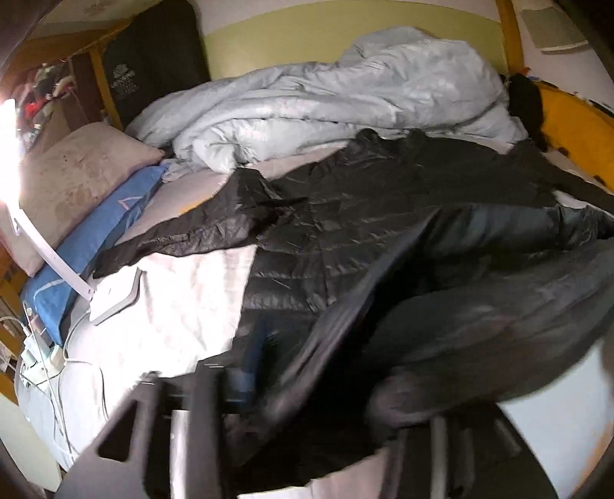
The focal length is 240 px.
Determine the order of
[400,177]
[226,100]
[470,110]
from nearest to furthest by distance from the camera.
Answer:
1. [400,177]
2. [470,110]
3. [226,100]

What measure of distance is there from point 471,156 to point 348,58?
0.654 meters

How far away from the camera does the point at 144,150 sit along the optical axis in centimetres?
62.2

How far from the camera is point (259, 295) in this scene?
24.8 centimetres

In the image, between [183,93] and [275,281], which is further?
[183,93]

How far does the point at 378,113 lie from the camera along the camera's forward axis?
19.78 inches

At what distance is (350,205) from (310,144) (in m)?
0.303

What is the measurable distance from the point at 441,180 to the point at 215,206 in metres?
0.403

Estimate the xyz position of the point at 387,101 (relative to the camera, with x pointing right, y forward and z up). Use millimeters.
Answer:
(216, 498, 413)

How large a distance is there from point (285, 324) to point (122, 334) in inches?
9.97

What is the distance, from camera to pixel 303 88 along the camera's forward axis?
0.579m

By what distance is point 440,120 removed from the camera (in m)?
0.480

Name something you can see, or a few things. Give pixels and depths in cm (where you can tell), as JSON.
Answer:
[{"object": "black puffer jacket", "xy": [345, 230], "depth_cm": 30.7}, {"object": "bed", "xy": [184, 299], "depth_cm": 27.9}, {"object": "white lamp", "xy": [111, 296], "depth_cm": 29.4}, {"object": "blue pillow", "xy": [96, 238]}, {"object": "tan pillow", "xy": [77, 180]}]

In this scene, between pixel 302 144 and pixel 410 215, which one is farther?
pixel 302 144

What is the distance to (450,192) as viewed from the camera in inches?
11.66

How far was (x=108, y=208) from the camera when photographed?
0.489m

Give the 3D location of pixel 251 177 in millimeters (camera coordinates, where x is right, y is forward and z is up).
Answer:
(-103, 419, 149)

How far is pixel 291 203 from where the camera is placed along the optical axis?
0.378m
